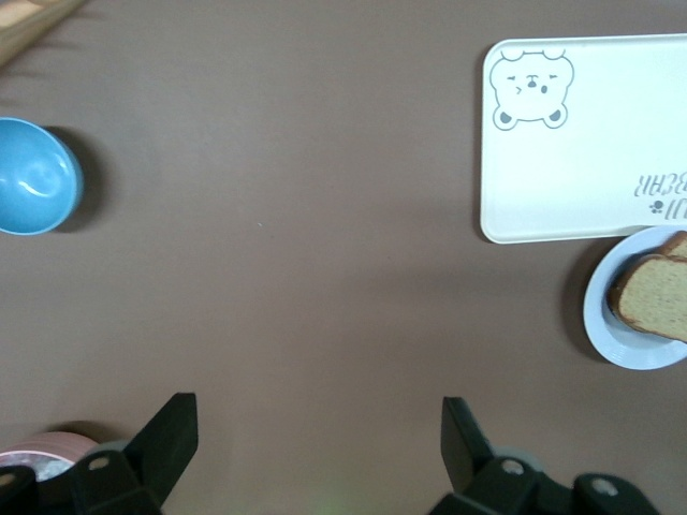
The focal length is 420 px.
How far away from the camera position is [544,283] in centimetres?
61.5

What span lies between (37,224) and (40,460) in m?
0.327

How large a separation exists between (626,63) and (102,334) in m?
0.810

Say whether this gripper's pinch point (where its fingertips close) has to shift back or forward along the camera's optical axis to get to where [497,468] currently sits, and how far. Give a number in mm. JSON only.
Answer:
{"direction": "back", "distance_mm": 56}

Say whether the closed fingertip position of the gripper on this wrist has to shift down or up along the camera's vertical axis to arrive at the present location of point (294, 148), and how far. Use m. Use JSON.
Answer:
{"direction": "up", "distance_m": 0.213}

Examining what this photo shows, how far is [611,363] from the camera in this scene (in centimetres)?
65.2

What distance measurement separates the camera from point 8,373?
586 millimetres

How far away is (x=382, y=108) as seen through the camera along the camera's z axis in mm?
547

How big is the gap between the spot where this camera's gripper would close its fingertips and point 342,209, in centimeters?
42.9

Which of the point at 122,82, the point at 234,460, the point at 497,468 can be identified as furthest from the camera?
the point at 234,460

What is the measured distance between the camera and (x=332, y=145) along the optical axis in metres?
0.553

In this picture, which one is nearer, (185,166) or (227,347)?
(185,166)

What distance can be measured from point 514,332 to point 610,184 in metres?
0.252

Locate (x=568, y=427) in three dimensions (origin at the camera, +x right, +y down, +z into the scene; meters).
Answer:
(0.360, 0.269, 0.670)

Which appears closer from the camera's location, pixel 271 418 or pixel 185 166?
pixel 185 166

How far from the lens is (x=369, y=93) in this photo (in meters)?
0.542

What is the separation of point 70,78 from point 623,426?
0.955 metres

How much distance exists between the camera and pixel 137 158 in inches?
21.21

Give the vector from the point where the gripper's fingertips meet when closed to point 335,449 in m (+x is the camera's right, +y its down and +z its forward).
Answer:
(-0.008, 0.230, 0.483)

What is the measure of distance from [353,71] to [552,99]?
271 mm

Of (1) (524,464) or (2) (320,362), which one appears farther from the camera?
(2) (320,362)

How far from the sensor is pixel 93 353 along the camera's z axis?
589mm

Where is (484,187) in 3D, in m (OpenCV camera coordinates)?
(0.191, -0.104, 0.575)

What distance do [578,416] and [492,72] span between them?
1.794ft

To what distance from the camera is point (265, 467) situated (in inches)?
25.43

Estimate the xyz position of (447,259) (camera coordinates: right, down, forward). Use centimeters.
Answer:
(14.3, -0.5, 59.7)

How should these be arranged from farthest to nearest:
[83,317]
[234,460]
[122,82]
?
[234,460] → [83,317] → [122,82]
